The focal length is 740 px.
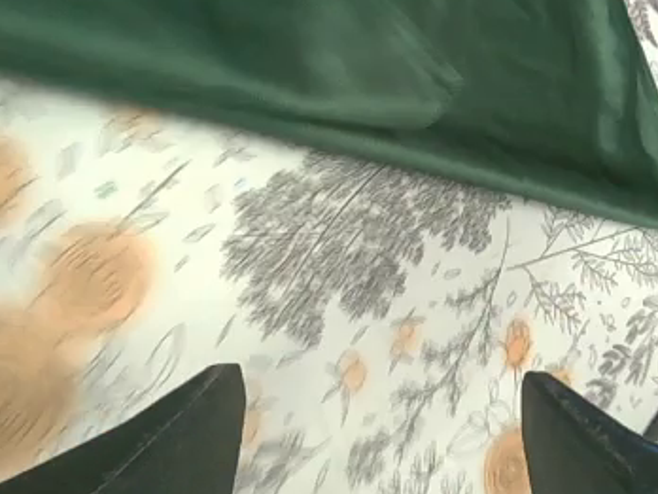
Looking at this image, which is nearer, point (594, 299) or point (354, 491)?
point (354, 491)

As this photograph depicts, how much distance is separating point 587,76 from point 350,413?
200 mm

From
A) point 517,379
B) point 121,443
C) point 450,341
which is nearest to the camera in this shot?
point 121,443

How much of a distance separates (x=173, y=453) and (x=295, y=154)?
164 mm

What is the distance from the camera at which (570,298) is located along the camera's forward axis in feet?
1.141

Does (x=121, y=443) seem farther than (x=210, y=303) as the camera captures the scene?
No

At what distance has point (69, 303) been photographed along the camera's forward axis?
8.30 inches

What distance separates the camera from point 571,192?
1.092ft

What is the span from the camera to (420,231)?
290 mm

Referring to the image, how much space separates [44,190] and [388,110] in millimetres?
113

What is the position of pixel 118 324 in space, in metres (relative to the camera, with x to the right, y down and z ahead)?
(-0.061, 0.023, 0.219)

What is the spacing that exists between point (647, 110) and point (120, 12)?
0.910 ft

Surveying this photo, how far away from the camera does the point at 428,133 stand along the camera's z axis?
0.281m

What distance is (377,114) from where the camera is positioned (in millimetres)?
255

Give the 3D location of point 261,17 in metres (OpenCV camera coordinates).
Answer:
(-0.020, -0.071, 0.238)

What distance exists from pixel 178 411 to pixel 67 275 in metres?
0.109

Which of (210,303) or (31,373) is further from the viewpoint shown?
(210,303)

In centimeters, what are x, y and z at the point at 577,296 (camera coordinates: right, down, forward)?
(12.1, 2.4, 35.1)

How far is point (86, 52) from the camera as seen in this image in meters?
0.209

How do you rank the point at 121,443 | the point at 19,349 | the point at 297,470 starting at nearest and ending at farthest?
the point at 121,443, the point at 19,349, the point at 297,470

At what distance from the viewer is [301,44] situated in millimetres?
241

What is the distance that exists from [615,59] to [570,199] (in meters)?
0.083

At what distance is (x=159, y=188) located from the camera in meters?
0.227
